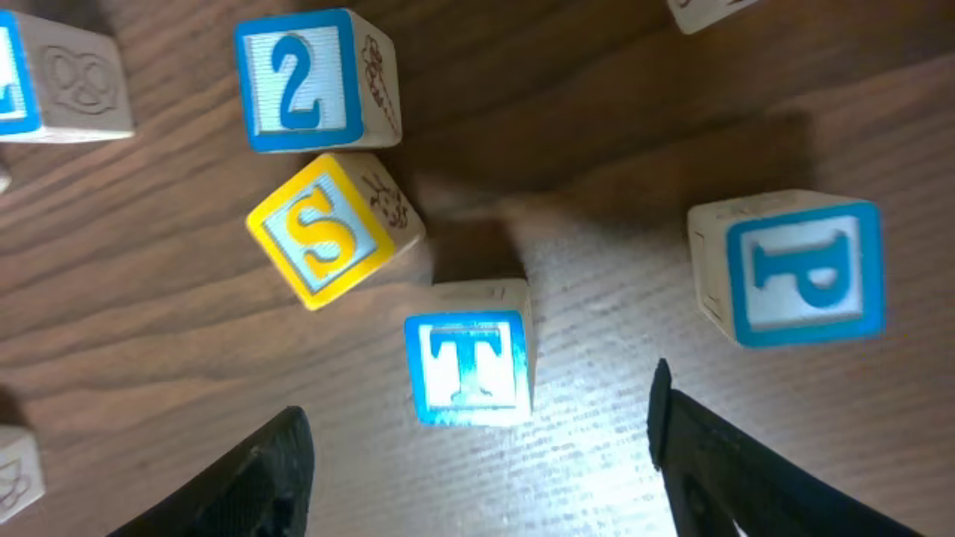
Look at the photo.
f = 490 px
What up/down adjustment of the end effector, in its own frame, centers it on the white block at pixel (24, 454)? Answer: For the arm to point straight at the white block at pixel (24, 454), its up/down shift in the gripper frame is 7.3 cm down.
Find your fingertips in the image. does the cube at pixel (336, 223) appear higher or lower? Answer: In the image, the cube at pixel (336, 223) appears higher than the fingertips.
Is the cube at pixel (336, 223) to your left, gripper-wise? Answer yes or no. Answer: Yes.
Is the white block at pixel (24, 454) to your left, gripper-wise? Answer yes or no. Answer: Yes.
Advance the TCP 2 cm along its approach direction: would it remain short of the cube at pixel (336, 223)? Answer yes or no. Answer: Yes.
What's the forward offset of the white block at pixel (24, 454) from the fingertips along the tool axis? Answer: To be level with the white block at pixel (24, 454), the gripper must still advance 6.7 cm.
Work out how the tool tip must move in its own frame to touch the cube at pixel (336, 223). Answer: The hand-frame displacement from the fingertips to the cube at pixel (336, 223) is 3.4 cm left, 3.1 cm up and 4.2 cm forward.
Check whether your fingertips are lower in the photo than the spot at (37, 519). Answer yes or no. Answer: No.
